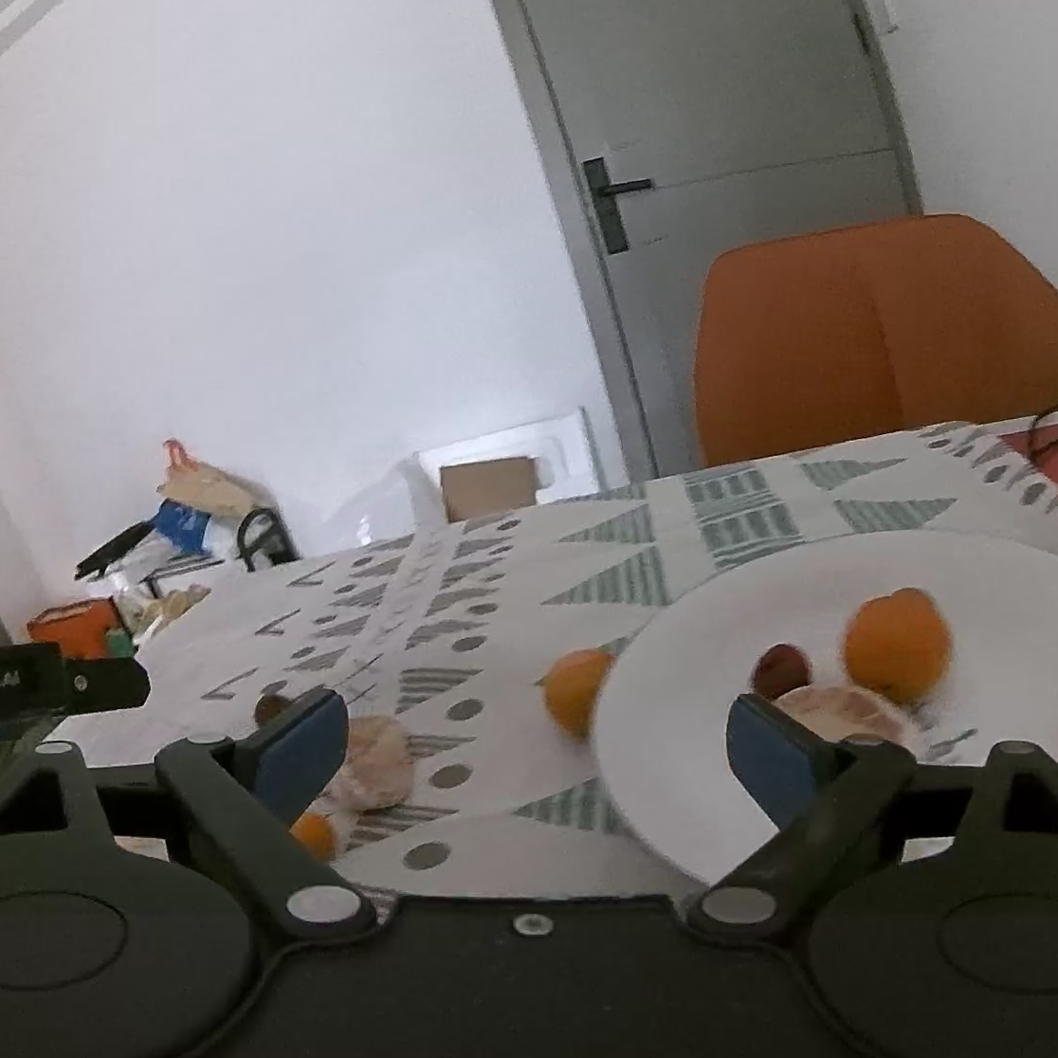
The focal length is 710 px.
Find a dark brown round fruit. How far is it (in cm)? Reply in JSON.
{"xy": [784, 668], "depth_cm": 26.3}
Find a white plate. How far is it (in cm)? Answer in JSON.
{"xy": [1052, 665], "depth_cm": 21.1}
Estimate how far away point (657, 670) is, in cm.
27.6
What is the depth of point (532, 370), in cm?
177.1
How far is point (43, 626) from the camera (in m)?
2.189
